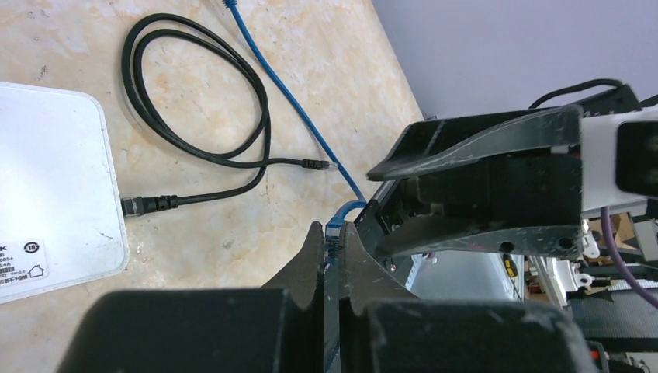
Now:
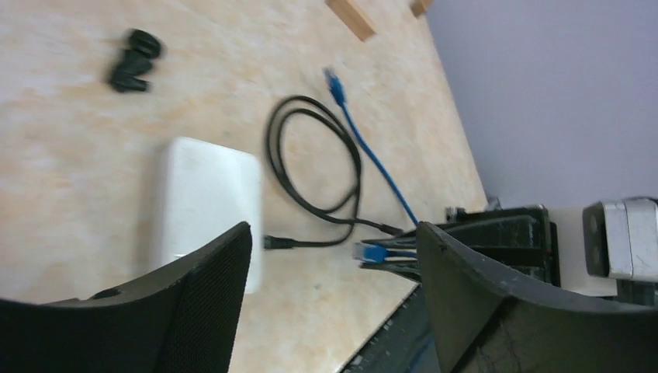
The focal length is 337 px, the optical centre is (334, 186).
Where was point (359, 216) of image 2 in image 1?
[273, 155]
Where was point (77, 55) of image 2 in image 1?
out of view
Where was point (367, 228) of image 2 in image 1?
[285, 167]
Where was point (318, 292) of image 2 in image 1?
[229, 251]
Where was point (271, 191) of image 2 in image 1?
[141, 140]
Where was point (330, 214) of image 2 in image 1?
[231, 158]
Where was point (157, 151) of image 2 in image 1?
out of view
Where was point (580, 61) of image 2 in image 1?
out of view
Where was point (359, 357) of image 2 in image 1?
hidden
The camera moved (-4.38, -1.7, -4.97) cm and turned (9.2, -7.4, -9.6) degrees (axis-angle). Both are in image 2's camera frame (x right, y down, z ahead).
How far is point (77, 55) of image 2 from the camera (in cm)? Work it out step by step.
In image 1: out of view, so can't triangulate
Depth by eye: about 20.5 cm
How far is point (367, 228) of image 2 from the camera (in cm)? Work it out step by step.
In image 1: (285, 167)
Lens distortion: small
Corrected for the turn = (285, 167) rotated by (-9.2, 7.4, 9.6) degrees = (328, 217)
Parallax in x = 328 - 367 = -39 px
Pixels from centre = 328 - 334 = -6 px
Depth = (focal length * move right - pixels from centre * move ahead) / parallax = (337 * (-4.38) - (-6) * (-4.97)) / (-39) = (-1476.06 - 29.82) / (-39) = -1505.88 / (-39) = 38.6 cm
